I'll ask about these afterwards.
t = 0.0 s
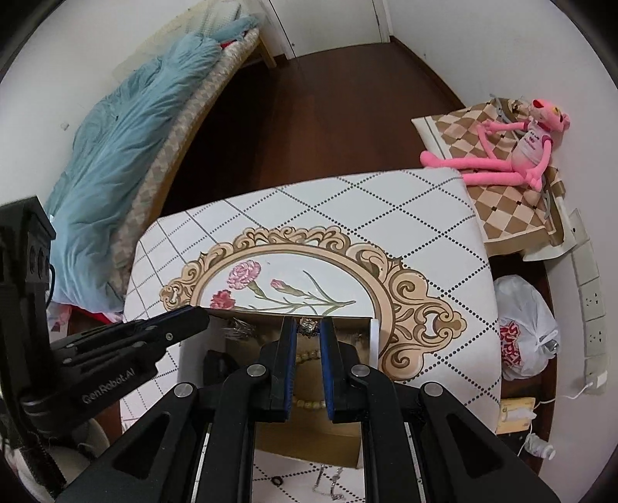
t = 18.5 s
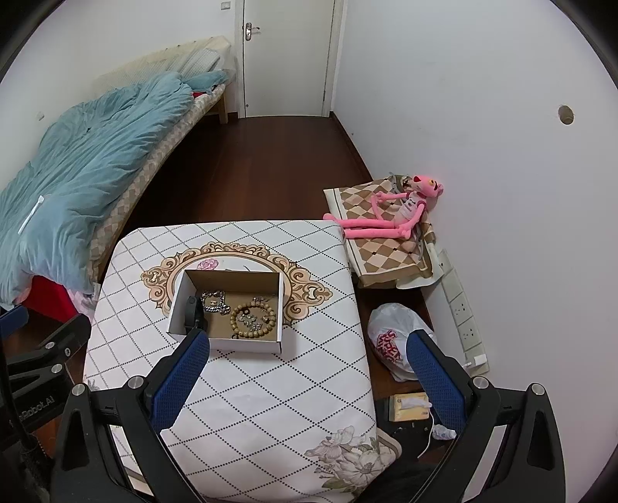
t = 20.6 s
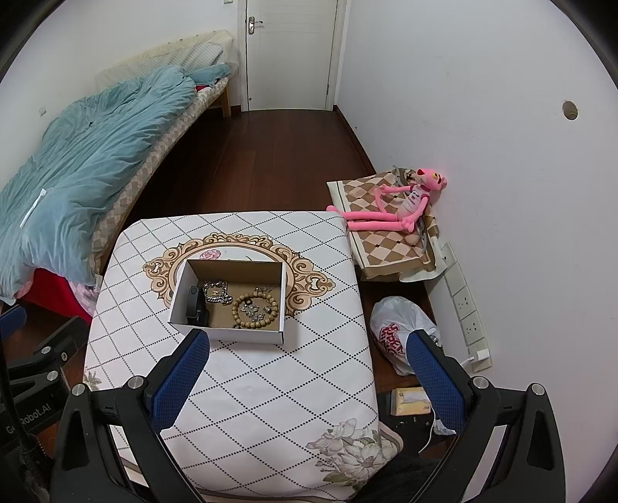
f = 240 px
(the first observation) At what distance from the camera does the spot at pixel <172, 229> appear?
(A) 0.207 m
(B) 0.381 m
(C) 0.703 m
B
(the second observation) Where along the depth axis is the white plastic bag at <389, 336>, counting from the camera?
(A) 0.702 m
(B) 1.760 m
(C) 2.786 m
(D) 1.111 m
A
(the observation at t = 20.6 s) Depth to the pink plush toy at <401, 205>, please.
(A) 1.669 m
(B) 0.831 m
B
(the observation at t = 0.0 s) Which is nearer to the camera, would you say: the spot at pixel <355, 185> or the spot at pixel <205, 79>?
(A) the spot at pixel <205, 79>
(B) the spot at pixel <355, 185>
B
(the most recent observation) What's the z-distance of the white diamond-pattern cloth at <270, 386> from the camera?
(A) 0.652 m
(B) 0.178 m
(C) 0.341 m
C
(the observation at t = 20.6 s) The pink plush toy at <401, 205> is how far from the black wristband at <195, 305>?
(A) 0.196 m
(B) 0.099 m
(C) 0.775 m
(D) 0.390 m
C
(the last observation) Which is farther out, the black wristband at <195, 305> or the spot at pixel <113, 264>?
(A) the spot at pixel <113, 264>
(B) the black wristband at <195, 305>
A
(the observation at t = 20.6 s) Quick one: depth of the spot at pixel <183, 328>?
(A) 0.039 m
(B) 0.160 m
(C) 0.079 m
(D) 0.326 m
D
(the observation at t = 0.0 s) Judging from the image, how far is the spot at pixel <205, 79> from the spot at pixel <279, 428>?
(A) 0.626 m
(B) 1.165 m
B
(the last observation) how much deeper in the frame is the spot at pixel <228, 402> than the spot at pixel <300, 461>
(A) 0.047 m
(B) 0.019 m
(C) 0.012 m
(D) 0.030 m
A
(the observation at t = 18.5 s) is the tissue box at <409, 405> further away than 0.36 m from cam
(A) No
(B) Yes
B
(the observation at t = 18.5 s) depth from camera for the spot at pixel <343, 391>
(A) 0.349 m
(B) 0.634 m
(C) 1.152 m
A
